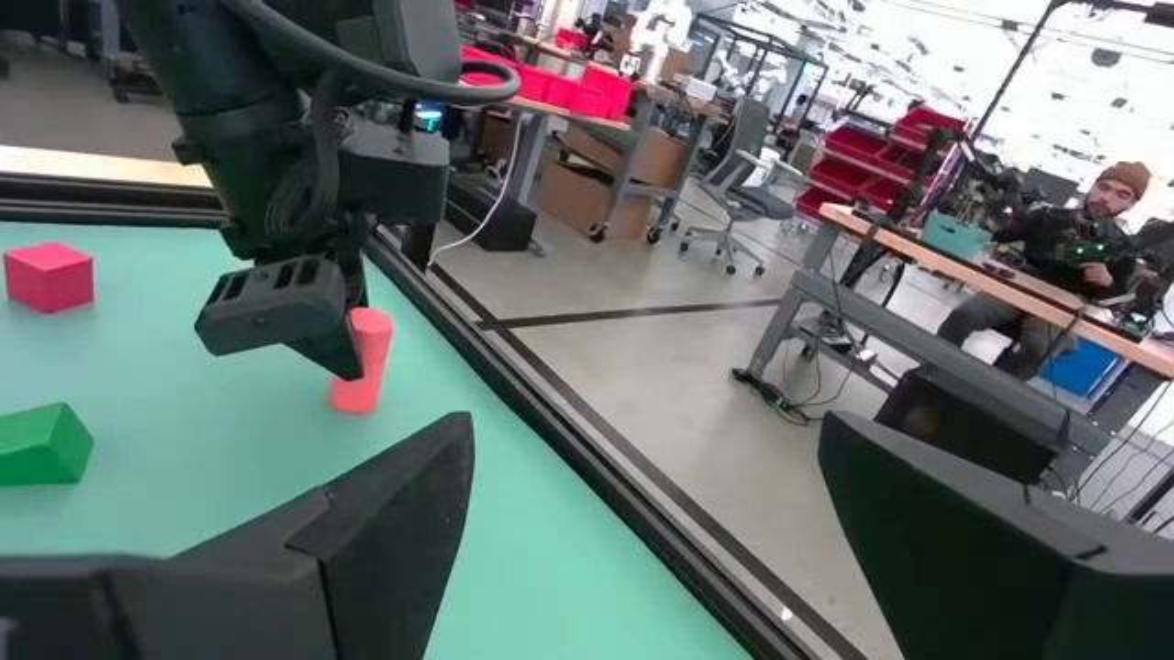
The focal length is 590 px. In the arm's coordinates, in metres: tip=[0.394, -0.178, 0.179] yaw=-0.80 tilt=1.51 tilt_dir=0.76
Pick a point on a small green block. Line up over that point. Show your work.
Small green block: pixel (46, 442)
Where the gripper would land: below the image
Offset right in the image: about -0.203 m
Offset up in the image: about 0.111 m
Image right, in the arm's axes = (cos(yaw), sin(yaw)) = (cos(-0.80), sin(-0.80)) = (0.697, -0.717)
Image up, in the arm's axes = (-sin(yaw), cos(yaw)) = (0.717, 0.697)
Move = offset right * image right + offset up * image up = -0.203 * (0.697, -0.717) + 0.111 * (0.717, 0.697) = (-0.062, 0.223) m
New position = tip + move = (0.394, -0.178) + (-0.062, 0.223) = (0.332, 0.045) m
Length of the move = sqrt((-0.062)^2 + 0.223^2) = 0.231 m
Lined up to begin with (within 0.02 m)? 0.231 >= 0.02, so no
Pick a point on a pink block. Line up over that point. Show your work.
Pink block: pixel (353, 393)
Where the gripper would land: below the image
Offset right in the image: about -0.111 m
Offset up in the image: about 0.213 m
Image right, in the arm's axes = (cos(yaw), sin(yaw)) = (cos(-0.80), sin(-0.80)) = (0.697, -0.717)
Image up, in the arm's axes = (-sin(yaw), cos(yaw)) = (0.717, 0.697)
Move = offset right * image right + offset up * image up = -0.111 * (0.697, -0.717) + 0.213 * (0.717, 0.697) = (0.075, 0.228) m
New position = tip + move = (0.394, -0.178) + (0.075, 0.228) = (0.469, 0.050) m
Length of the move = sqrt(0.075^2 + 0.228^2) = 0.240 m
Lined up to begin with (within 0.02 m)? 0.240 >= 0.02, so no
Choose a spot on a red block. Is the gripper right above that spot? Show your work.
Red block: pixel (46, 268)
Where the gripper would land: below the image
Offset right in the image: about -0.289 m
Offset up in the image: about 0.219 m
Image right, in the arm's axes = (cos(yaw), sin(yaw)) = (cos(-0.80), sin(-0.80)) = (0.697, -0.717)
Image up, in the arm's axes = (-sin(yaw), cos(yaw)) = (0.717, 0.697)
Move = offset right * image right + offset up * image up = -0.289 * (0.697, -0.717) + 0.219 * (0.717, 0.697) = (-0.044, 0.360) m
New position = tip + move = (0.394, -0.178) + (-0.044, 0.360) = (0.350, 0.182) m
Length of the move = sqrt((-0.044)^2 + 0.360^2) = 0.363 m
Lined up (within 0.02 m)? 0.363 >= 0.02, so no
